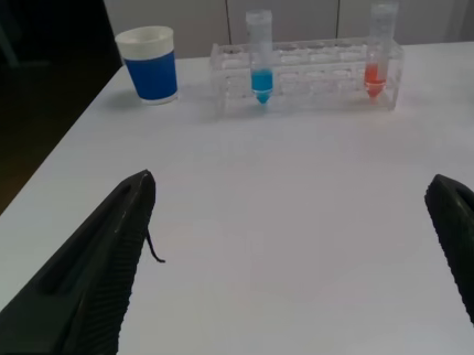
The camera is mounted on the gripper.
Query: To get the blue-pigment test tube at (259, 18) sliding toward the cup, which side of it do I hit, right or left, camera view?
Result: right
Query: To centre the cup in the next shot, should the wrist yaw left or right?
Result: left
